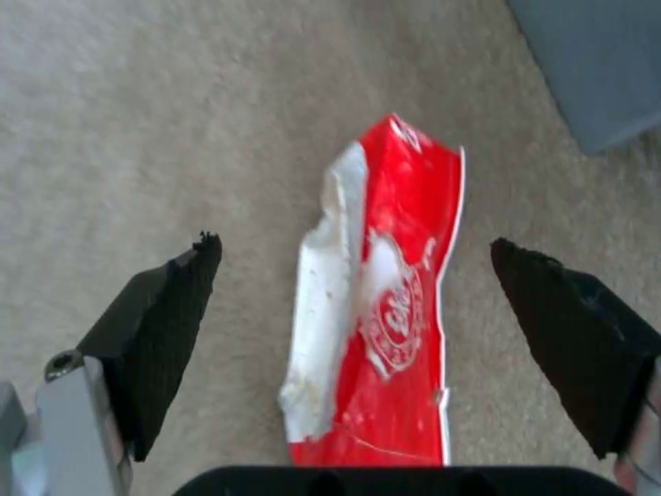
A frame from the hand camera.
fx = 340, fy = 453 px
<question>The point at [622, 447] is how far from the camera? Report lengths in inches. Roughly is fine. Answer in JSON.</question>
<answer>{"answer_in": 3}</answer>
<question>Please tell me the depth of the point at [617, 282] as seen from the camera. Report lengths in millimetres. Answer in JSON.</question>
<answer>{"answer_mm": 223}</answer>
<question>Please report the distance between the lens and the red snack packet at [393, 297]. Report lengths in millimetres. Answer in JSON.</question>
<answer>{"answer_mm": 152}</answer>
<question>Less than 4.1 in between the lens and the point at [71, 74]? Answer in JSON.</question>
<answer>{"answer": false}</answer>
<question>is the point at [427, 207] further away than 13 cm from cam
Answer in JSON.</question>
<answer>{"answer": true}</answer>
